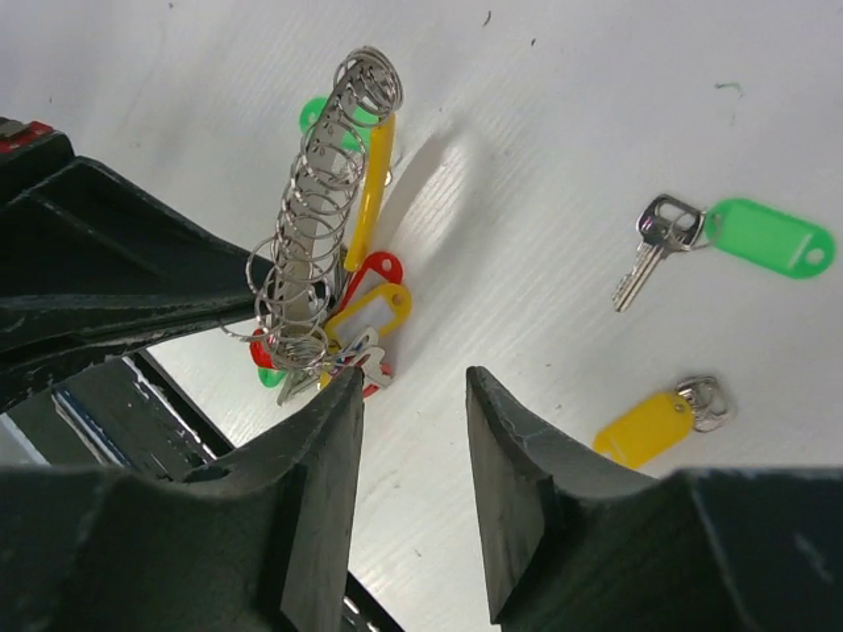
**Question:** Scrolling through this picture from its upper end, which of the green-tagged key at 792,246 or the yellow tag at 660,421 do you come across first?
a: the yellow tag b: the green-tagged key
**Answer:** b

**Question:** Which way would a fan aimed from the green-tagged key at 792,246 at the bare key at 665,237 push the air, right or left as seen by the camera?
a: right b: left
**Answer:** b

**Question:** Excluding the object nearer the left edge of the view, which one remains, the green-tagged key at 792,246 or the yellow tag at 660,421?
a: the yellow tag b: the green-tagged key
**Answer:** b

**Question:** If you push the bare key at 665,237 toward the centre of the photo, on which side of it are you, right or left?
a: left b: right
**Answer:** b

**Question:** Scanning this photo from top to bottom, which of the bare key at 665,237 or the yellow tag at 660,421 do you reach last?
a: the bare key b: the yellow tag
**Answer:** b

**Question:** Suppose the planner mirrors the frame horizontally. Which side, right or left, holds the yellow tag at 660,421?
a: right b: left
**Answer:** b

